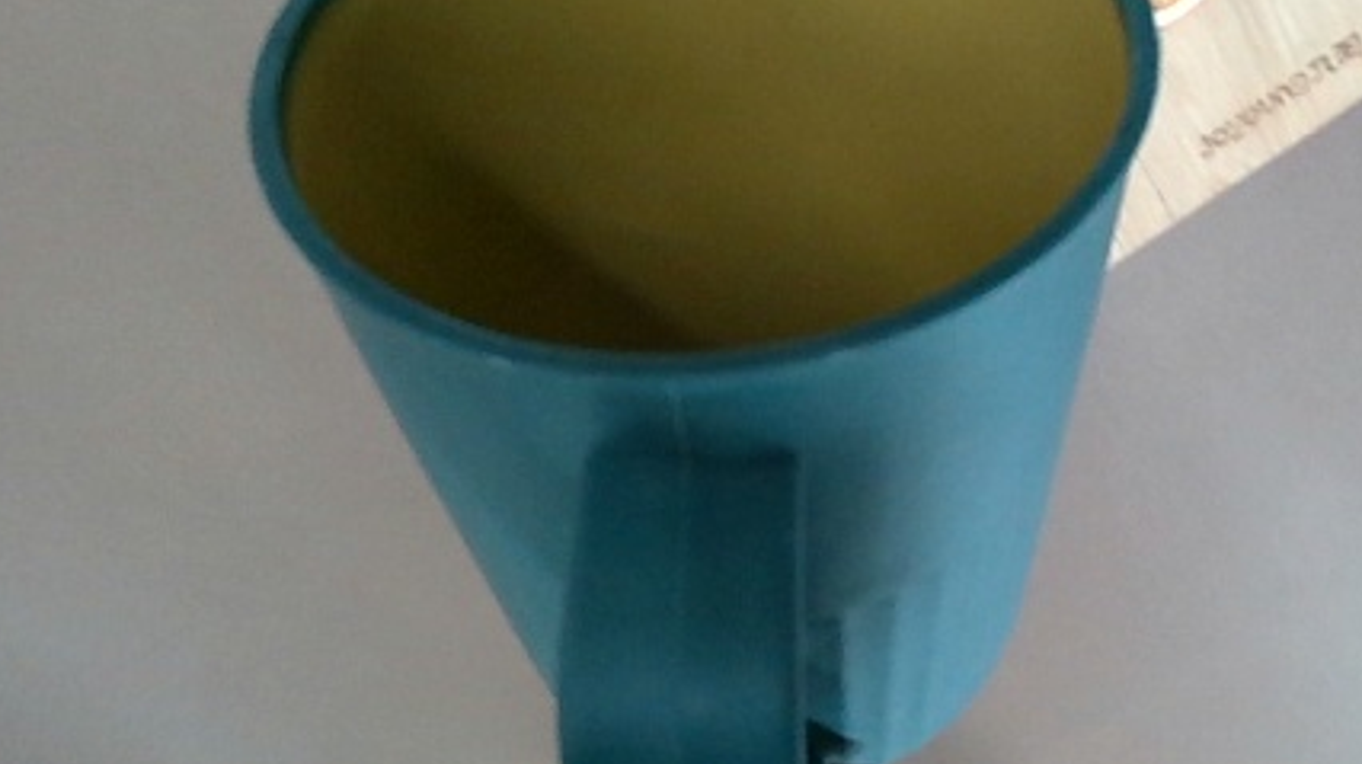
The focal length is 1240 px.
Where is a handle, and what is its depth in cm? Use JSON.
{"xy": [679, 676], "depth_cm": 8.8}
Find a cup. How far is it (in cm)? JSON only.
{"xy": [695, 145], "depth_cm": 16.4}
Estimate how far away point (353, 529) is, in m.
0.517
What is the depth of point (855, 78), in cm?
15.3
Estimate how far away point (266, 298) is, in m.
0.450
